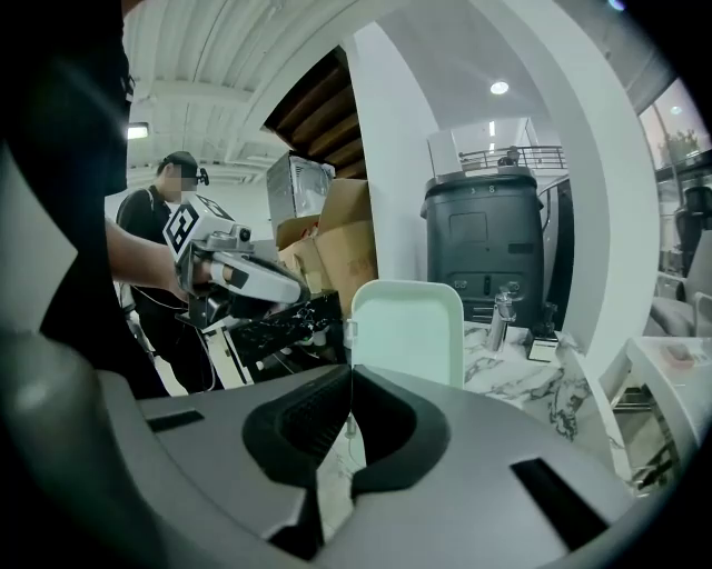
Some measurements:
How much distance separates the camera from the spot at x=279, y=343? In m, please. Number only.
0.602
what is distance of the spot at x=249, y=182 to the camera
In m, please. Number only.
2.525
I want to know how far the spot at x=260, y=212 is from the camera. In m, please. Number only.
2.755
